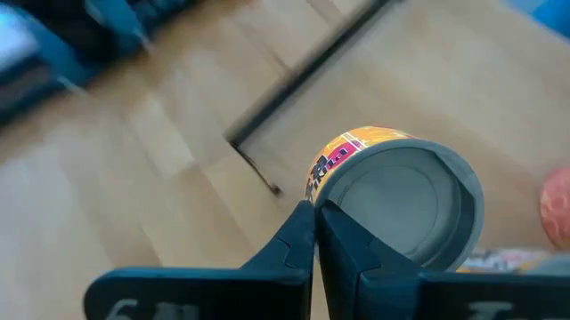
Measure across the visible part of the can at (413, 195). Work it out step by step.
Actual size ≈ 6.8 cm
Endpoints: (323, 147), (480, 231)
Apparent size = √((480 - 323)² + (231 - 147)²) = 178 px
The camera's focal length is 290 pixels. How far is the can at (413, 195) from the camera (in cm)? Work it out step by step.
Distance = focal length · actual size / apparent size = 290 · 6.8 / 178 = 11.1 cm
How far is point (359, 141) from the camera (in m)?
0.106
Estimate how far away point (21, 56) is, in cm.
37.3
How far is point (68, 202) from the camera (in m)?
0.342
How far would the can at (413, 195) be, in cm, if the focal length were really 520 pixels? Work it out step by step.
Distance = focal length · actual size / apparent size = 520 · 6.8 / 178 = 19.9 cm
